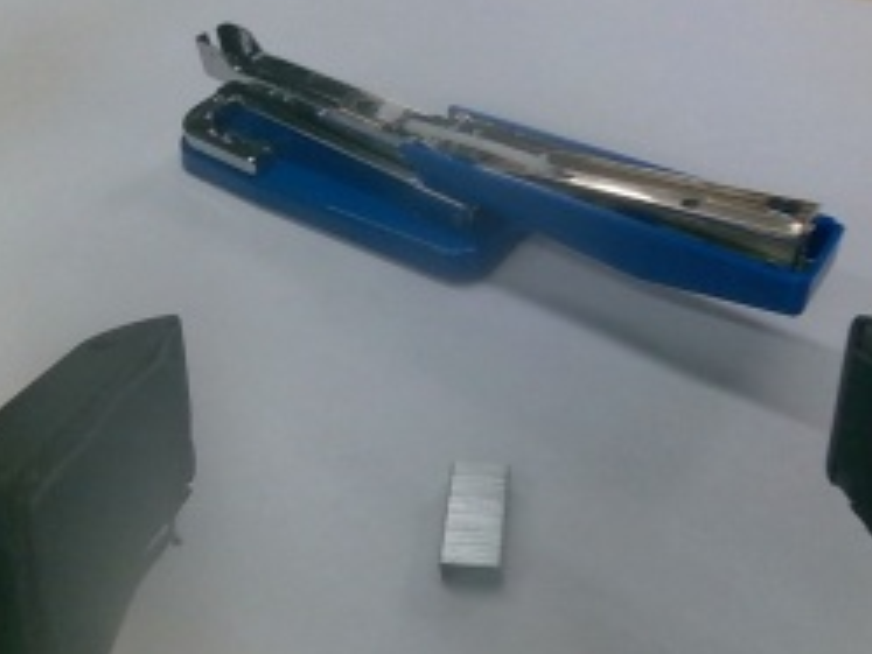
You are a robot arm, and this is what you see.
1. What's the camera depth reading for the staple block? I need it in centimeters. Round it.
Roughly 16cm.
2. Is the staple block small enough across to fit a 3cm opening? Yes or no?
Yes.
